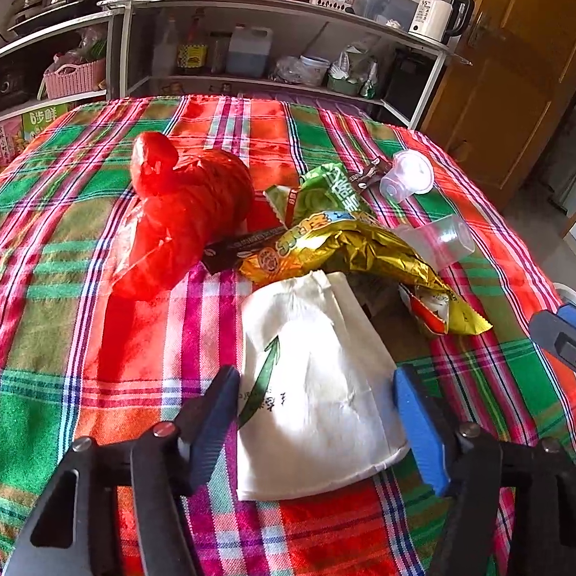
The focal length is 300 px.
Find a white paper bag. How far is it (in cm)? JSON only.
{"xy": [323, 426], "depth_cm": 9.5}
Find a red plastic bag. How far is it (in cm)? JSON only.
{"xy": [193, 201], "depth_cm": 11.8}
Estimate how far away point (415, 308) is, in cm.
14.7
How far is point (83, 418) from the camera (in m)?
0.090
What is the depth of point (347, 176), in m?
0.150
